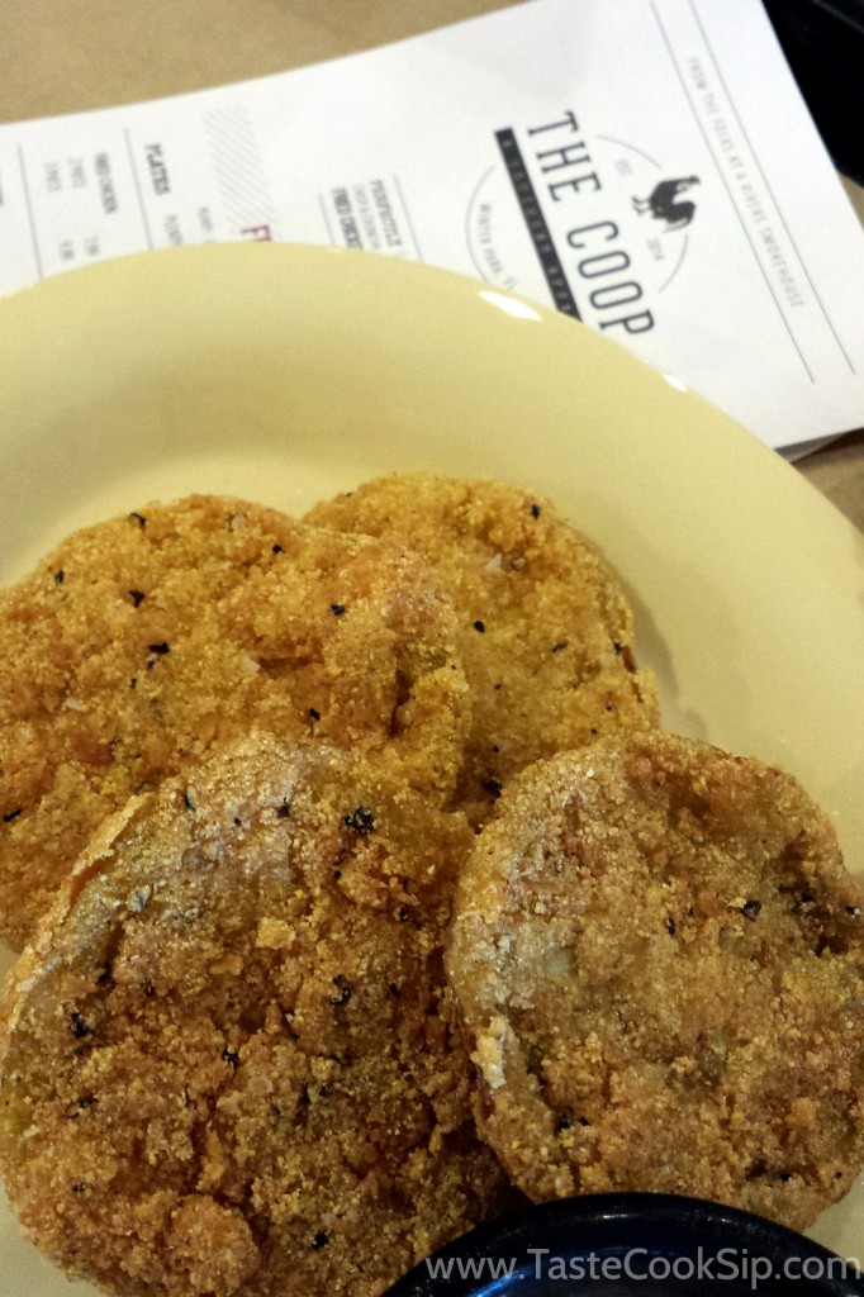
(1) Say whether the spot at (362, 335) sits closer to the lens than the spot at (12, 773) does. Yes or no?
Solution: no
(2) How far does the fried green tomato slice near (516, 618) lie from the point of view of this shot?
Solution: 250 mm
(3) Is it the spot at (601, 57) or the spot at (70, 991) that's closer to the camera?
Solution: the spot at (70, 991)
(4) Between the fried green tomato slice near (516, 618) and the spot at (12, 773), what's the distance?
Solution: 90 mm
